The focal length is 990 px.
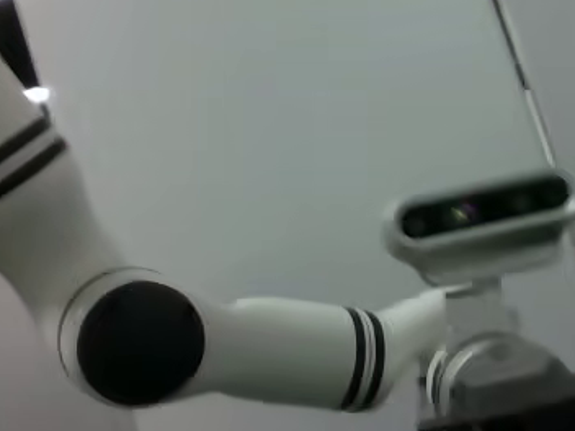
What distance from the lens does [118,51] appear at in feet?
2.872

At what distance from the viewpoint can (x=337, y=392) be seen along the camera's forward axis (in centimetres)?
57.6

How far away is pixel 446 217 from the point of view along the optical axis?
1.857 feet

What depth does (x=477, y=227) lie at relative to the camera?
0.560 m

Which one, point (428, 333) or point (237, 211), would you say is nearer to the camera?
point (428, 333)

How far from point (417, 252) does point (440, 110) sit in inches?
10.38

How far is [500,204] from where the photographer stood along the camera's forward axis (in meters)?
0.559

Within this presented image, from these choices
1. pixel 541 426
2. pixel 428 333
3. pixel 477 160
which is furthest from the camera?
pixel 477 160

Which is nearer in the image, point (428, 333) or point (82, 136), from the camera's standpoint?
point (428, 333)

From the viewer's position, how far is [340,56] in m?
0.828

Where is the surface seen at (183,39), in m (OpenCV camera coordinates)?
(-0.089, -0.152, 0.861)

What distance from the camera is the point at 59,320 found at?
0.544 m

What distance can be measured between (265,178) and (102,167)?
0.146 meters

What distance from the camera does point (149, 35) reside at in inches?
34.19

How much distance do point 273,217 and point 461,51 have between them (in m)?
0.210

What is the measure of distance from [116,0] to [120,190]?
0.544 feet

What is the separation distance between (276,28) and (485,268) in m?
0.350

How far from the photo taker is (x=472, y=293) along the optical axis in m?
0.584

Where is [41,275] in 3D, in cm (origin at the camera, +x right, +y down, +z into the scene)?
(-12.9, 3.1, 54.3)

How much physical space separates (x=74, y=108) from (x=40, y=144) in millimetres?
359

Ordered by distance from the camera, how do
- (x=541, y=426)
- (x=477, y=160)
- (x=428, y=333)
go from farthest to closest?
(x=477, y=160) → (x=428, y=333) → (x=541, y=426)

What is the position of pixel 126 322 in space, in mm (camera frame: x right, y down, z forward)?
(-83, 56, 532)
